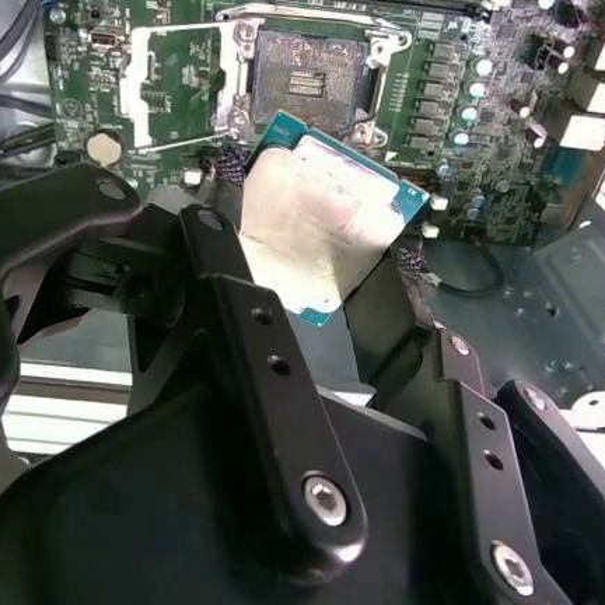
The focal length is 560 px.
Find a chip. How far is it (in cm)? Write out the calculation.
Pixel: (315, 79)
Endpoints: (253, 76), (369, 89)
Apparent size = √((369 − 253)² + (89 − 76)²) = 117 px
Physical size ≈ 6.4 cm
Distance from the camera = focal length × physical size / apparent size = 560 × 6.4 / 117 = 30.6 cm
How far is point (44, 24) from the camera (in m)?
0.292
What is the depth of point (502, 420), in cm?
9.5
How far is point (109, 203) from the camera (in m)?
0.100
